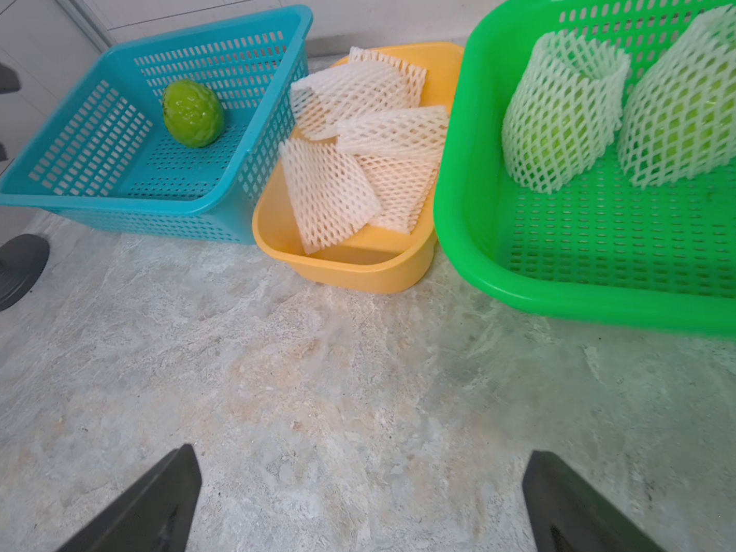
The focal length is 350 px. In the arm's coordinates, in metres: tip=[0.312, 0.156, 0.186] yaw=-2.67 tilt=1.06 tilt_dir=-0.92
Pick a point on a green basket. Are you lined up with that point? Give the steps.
Green basket: at (632, 304)
Going straight down, the gripper lands at: (438, 491)
Error right in the image ≈ 0.108 m
Error up in the image ≈ 0.066 m
Image right, in the arm's axes = (cos(yaw), sin(yaw)) = (cos(-2.67), sin(-2.67)) = (-0.891, -0.454)
Image up, in the arm's axes = (-sin(yaw), cos(yaw)) = (0.454, -0.891)
Move = error right * image right + error up * image up = 0.108 * (-0.891, -0.454) + 0.066 * (0.454, -0.891) = (-0.066, -0.108) m
New position = tip + move = (0.312, 0.156) + (-0.066, -0.108) = (0.246, 0.048) m
Length of the move = sqrt((-0.066)^2 + (-0.108)^2) = 0.127 m
Lined up (within 0.02 m)? 0.127 >= 0.02, so no
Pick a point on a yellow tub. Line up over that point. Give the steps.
Yellow tub: at (362, 270)
Going straight down, the gripper lands at: (438, 491)
Error right in the image ≈ -0.032 m
Error up in the image ≈ 0.126 m
Image right, in the arm's axes = (cos(yaw), sin(yaw)) = (cos(-2.67), sin(-2.67)) = (-0.891, -0.454)
Image up, in the arm's axes = (-sin(yaw), cos(yaw)) = (0.454, -0.891)
Move = error right * image right + error up * image up = -0.032 * (-0.891, -0.454) + 0.126 * (0.454, -0.891) = (0.086, -0.098) m
New position = tip + move = (0.312, 0.156) + (0.086, -0.098) = (0.398, 0.058) m
Length of the move = sqrt(0.086^2 + (-0.098)^2) = 0.130 m
Lined up already (within 0.02 m)? 0.130 >= 0.02, so no
